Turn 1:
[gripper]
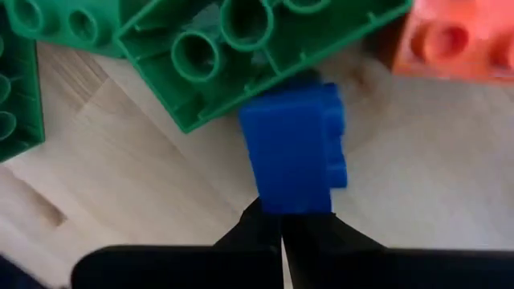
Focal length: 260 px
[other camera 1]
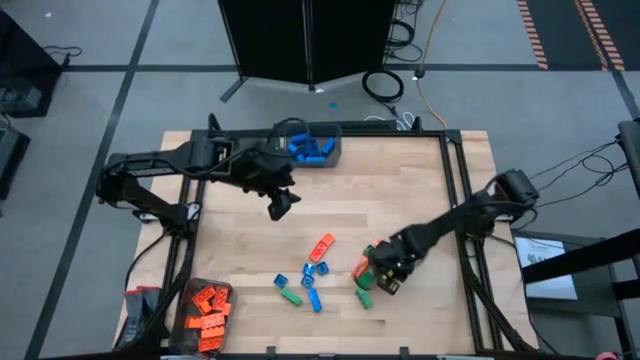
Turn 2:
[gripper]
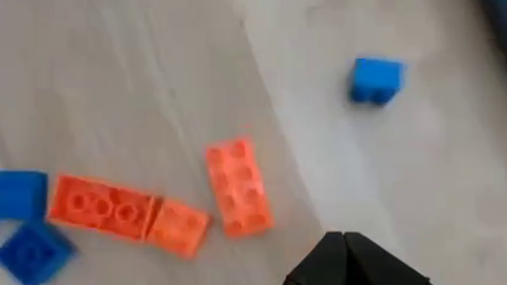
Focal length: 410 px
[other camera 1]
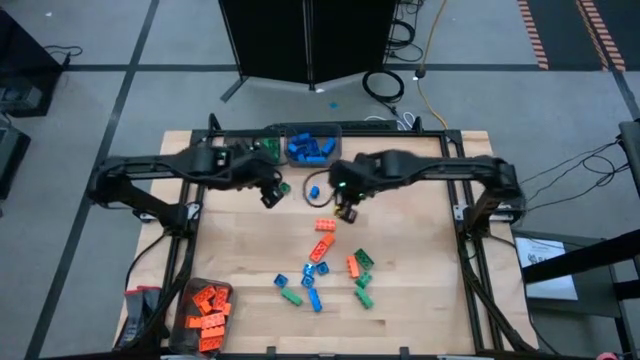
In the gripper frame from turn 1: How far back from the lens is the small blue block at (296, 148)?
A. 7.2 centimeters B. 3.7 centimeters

A

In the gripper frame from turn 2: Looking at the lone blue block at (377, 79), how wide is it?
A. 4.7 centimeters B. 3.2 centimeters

B

